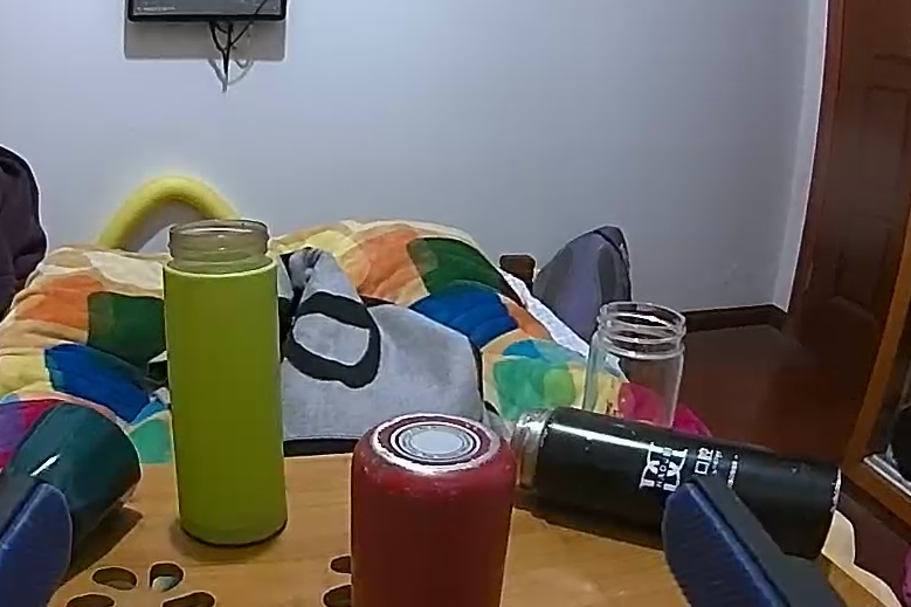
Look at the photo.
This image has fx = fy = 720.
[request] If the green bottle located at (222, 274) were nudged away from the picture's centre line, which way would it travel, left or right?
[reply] Left
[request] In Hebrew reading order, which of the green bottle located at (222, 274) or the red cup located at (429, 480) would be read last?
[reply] The green bottle
